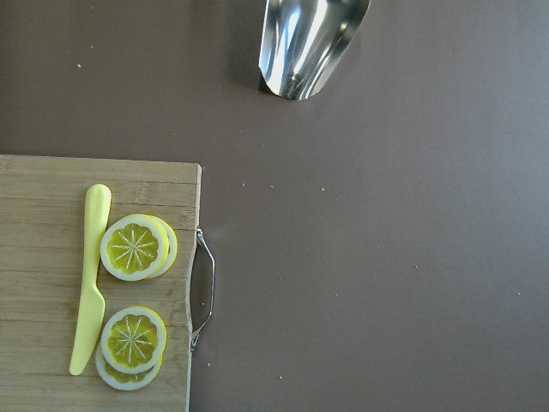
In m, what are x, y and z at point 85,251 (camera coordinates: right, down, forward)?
(-0.174, 0.043, 0.363)

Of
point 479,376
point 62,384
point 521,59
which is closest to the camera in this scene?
point 62,384

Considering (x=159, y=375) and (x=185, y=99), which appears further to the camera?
(x=185, y=99)

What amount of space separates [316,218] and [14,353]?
1.012ft

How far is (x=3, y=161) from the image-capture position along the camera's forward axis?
1.230 ft

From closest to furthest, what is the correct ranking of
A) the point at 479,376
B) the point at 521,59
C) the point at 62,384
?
the point at 62,384 < the point at 479,376 < the point at 521,59

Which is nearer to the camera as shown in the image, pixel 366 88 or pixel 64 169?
pixel 64 169

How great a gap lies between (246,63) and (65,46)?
0.610 feet

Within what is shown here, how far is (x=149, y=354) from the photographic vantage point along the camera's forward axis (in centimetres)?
35.8

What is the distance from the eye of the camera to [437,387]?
0.392 m

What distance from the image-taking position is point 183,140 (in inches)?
15.87

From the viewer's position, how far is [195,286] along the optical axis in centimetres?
38.8

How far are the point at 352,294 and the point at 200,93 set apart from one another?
0.257m

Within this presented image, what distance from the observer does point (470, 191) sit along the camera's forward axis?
413 millimetres

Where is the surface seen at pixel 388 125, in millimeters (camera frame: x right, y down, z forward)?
(118, -83, 415)

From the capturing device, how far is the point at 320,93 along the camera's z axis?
1.360 feet

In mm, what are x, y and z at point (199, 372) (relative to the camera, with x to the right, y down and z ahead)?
(-73, 162, 382)

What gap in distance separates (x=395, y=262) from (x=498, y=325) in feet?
0.405

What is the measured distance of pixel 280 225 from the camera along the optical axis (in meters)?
0.400

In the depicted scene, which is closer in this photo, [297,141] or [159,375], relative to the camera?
[159,375]

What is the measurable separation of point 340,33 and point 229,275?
0.263 m

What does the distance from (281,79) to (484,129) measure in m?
0.221

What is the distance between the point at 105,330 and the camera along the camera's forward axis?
14.04 inches
